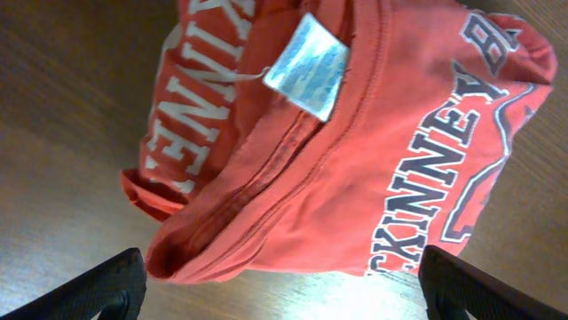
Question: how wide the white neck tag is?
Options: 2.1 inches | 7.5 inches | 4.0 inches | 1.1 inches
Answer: 1.1 inches

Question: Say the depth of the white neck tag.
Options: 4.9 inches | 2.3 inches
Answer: 4.9 inches

